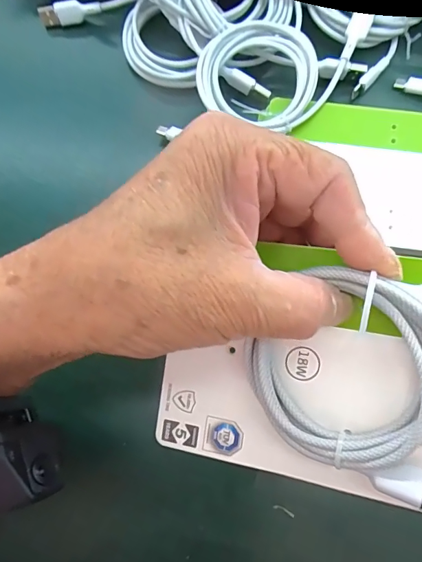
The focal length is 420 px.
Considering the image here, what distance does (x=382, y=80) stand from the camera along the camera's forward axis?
0.299 m

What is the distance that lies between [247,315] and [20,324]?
0.244 feet

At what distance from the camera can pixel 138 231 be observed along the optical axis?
0.440 feet

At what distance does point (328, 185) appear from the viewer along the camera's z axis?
147 millimetres

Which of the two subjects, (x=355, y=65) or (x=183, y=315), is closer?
(x=183, y=315)

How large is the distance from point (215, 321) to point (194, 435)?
85 millimetres

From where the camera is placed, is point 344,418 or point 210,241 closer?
point 210,241

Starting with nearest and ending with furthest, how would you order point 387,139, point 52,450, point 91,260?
point 91,260 < point 52,450 < point 387,139

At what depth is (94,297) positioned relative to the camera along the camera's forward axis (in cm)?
13.3

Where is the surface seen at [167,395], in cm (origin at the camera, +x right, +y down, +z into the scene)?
(-2.1, 5.4, 19.9)

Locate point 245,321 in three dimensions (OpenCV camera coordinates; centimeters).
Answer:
(1.2, 1.4, 14.0)

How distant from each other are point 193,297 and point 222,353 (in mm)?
68

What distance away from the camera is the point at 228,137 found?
0.140m

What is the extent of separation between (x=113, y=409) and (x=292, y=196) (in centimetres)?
20.1

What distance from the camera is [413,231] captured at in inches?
10.24

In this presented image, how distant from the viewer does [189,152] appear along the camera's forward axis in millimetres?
140

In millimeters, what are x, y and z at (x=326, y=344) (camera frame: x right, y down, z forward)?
(50, 27, 181)

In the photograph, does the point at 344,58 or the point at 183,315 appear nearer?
the point at 183,315

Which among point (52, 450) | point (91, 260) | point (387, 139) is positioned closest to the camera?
point (91, 260)

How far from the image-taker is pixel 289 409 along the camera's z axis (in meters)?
0.176

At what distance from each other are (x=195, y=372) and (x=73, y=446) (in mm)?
119

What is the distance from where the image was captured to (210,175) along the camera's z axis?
0.139 meters
